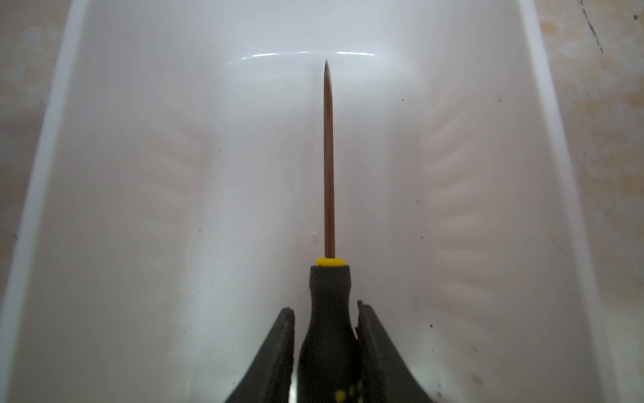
[request] Tell me how the hand must move, in its own frame, to be at the screwdriver at pixel x=329, y=157.
1) 4 mm to the right; 50 mm down; 59 mm forward
2) 4 mm to the right; 50 mm up; 59 mm forward
[reply] 2) 4 mm to the right; 50 mm up; 59 mm forward
